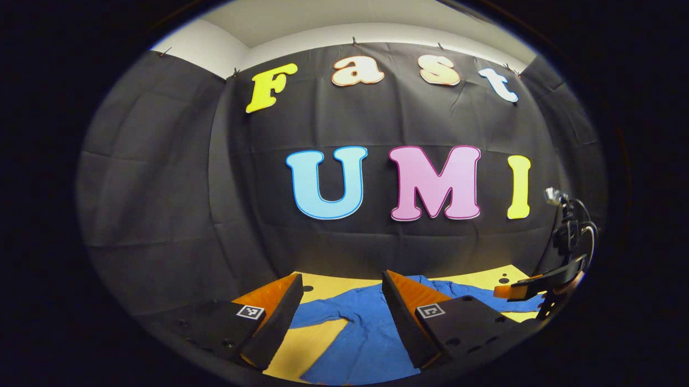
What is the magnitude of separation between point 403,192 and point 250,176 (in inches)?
26.92

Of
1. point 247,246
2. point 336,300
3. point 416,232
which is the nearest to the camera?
point 336,300

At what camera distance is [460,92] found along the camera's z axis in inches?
19.94

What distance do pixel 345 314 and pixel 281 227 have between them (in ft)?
1.661

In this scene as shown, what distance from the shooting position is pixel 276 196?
743mm

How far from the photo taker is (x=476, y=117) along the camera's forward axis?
0.481 meters

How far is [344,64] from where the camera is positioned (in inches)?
24.06

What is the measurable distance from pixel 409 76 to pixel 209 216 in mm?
1198

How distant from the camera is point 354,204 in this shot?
0.672m

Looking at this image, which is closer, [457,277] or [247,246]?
[457,277]

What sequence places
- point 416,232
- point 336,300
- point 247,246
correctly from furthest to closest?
point 247,246 > point 416,232 > point 336,300

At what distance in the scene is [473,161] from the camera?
52.6 centimetres

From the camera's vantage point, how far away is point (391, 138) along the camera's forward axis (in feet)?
2.026

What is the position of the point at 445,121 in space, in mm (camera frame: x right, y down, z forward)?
(392, -320, 559)

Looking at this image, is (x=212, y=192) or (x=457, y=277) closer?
(x=457, y=277)

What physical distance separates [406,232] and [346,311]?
0.399 meters

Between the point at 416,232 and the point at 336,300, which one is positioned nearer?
the point at 336,300

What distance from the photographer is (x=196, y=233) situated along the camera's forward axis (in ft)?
2.017

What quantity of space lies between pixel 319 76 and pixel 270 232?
86.7cm

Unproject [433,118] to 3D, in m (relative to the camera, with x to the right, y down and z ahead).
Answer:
(0.349, -0.334, 0.576)

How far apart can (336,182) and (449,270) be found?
652 millimetres

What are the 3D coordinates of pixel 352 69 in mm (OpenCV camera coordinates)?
(39, -635, 609)

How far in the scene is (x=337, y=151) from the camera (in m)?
0.664
